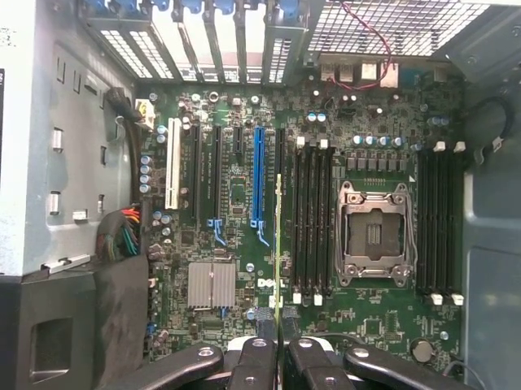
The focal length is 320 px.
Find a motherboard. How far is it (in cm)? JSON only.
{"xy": [340, 149], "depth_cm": 32.0}
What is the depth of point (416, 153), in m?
0.321
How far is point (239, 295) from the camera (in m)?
0.313
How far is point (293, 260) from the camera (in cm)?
31.3
